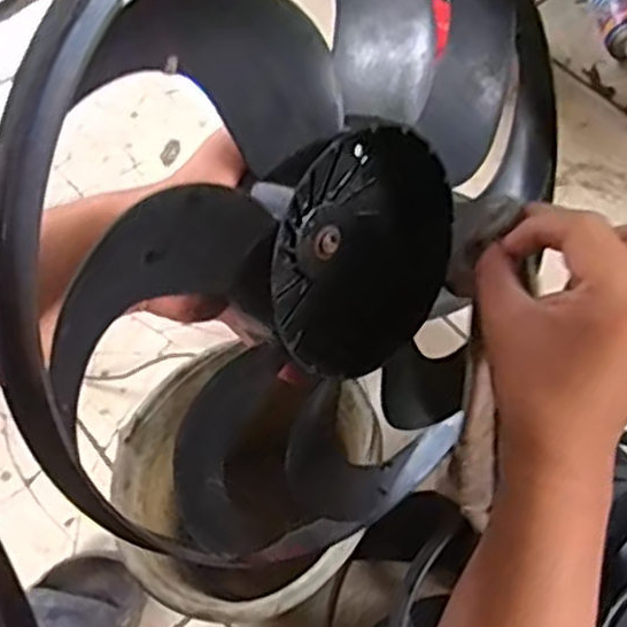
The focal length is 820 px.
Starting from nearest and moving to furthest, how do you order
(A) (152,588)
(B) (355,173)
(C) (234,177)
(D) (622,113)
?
(C) (234,177)
(B) (355,173)
(A) (152,588)
(D) (622,113)

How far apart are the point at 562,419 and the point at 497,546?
0.069 meters

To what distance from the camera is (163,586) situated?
658 mm

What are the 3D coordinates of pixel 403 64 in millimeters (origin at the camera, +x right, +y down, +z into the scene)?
(47, -128, 431)

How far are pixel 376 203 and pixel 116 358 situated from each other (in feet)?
1.812

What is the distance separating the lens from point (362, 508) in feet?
1.718

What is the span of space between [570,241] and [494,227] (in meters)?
0.054

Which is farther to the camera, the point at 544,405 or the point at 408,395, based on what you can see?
the point at 408,395

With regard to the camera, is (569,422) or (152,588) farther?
(152,588)

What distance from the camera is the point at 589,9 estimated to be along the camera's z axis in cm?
113.7

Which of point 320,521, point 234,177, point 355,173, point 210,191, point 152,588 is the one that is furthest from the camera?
point 152,588

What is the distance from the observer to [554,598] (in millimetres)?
369

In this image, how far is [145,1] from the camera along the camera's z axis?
329 millimetres

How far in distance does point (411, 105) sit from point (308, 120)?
7.0cm

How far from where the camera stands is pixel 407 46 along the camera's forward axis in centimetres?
43.1

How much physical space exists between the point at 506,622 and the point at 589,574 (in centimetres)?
4.9

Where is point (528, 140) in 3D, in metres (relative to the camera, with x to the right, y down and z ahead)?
(0.137, -0.109, 0.521)

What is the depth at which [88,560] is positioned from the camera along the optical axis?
31.57 inches

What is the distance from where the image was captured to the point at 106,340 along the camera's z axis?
0.966 m

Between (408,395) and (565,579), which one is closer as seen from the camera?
(565,579)

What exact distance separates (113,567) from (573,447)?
0.562 m

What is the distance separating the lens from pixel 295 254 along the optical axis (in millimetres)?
452

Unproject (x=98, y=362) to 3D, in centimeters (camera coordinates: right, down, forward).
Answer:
(-24.9, 5.7, 95.5)
